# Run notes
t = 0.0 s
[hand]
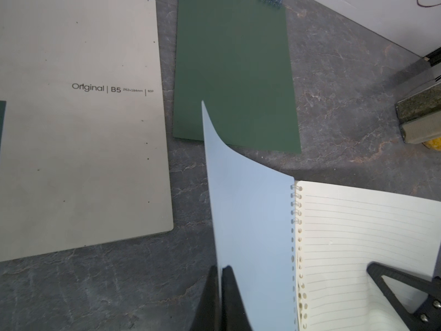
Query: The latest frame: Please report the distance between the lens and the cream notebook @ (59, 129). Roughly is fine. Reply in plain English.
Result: Along the camera's viewing axis, the cream notebook @ (59, 129) is 0.17 m out.
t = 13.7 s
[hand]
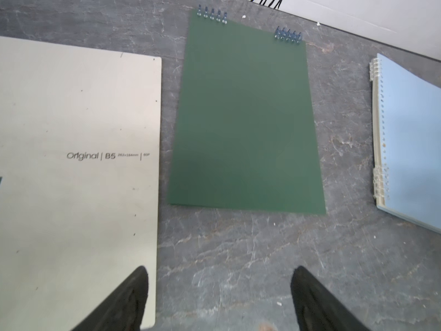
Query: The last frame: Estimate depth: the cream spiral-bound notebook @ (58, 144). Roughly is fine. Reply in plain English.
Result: The distance from the camera to the cream spiral-bound notebook @ (58, 144) is 0.18 m.
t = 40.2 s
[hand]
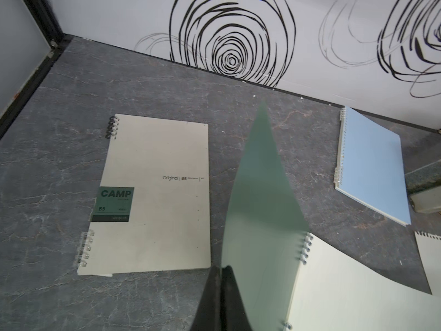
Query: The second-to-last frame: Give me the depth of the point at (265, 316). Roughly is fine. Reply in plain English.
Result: Relative to the camera, the point at (265, 316) sits at a depth of 0.18 m.
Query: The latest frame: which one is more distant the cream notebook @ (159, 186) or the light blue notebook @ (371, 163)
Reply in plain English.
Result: Of the cream notebook @ (159, 186) and the light blue notebook @ (371, 163), the one with the larger depth is the light blue notebook.
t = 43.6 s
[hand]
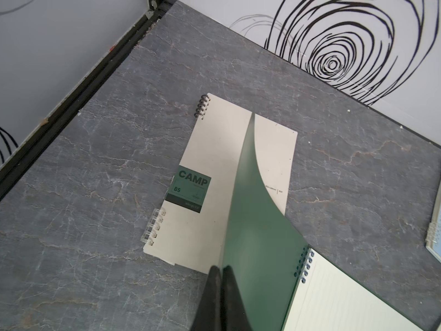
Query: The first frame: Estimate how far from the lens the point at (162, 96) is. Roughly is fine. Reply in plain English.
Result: The distance between the lens and the point at (162, 96) is 0.22 m.
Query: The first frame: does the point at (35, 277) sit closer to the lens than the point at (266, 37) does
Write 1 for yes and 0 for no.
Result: 1
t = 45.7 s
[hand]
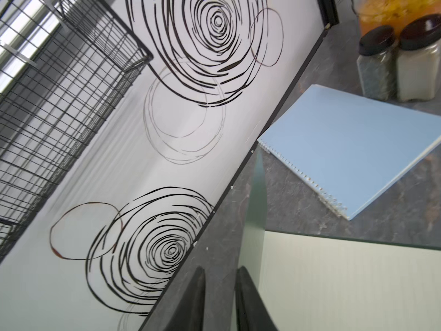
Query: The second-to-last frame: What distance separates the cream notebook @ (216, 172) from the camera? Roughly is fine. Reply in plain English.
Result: The cream notebook @ (216, 172) is at a depth of 0.30 m.
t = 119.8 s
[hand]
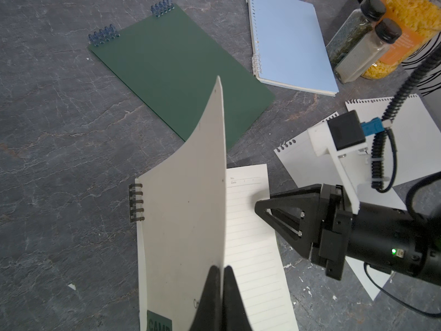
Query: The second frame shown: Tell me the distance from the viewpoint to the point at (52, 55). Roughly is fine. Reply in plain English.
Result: The distance between the lens and the point at (52, 55) is 0.20 m.
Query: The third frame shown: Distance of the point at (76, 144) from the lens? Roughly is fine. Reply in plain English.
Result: The depth of the point at (76, 144) is 0.34 m.
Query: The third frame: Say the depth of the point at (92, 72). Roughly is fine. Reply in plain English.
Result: Relative to the camera, the point at (92, 72) sits at a depth of 0.41 m.
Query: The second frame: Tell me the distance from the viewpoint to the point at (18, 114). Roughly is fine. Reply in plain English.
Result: The picture puts the point at (18, 114) at a depth of 0.18 m.
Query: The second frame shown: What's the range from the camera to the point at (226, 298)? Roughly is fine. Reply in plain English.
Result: The camera is separated from the point at (226, 298) by 0.18 m.
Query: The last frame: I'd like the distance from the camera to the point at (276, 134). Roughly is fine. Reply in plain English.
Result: The point at (276, 134) lies at roughly 0.32 m from the camera.
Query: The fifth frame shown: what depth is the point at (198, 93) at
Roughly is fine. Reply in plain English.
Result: The camera's distance to the point at (198, 93) comes out to 0.41 m.
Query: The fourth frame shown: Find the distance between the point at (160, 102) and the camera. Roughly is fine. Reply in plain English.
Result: From the look of it, the point at (160, 102) is 0.32 m from the camera.
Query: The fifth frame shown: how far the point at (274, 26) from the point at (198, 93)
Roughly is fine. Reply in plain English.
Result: In the real scene, the point at (274, 26) and the point at (198, 93) are separated by 0.27 m, point to point.
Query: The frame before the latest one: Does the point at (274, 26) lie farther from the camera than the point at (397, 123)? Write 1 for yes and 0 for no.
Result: 1
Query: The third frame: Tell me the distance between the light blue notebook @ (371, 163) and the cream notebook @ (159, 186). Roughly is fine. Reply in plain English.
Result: The cream notebook @ (159, 186) lies at a distance from the light blue notebook @ (371, 163) of about 0.51 m.
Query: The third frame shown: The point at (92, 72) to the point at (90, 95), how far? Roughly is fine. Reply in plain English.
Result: The point at (90, 95) lies at a distance from the point at (92, 72) of about 0.06 m.
